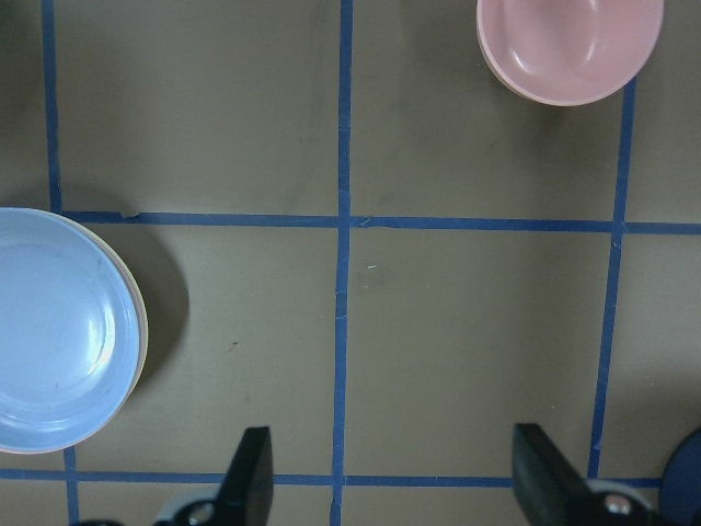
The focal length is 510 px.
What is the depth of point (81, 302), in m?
0.43
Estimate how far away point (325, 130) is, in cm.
42.7
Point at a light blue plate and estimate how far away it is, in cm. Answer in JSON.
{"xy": [69, 322], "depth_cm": 43.8}
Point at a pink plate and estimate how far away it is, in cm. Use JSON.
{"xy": [559, 52], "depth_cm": 41.2}
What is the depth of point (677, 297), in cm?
45.0
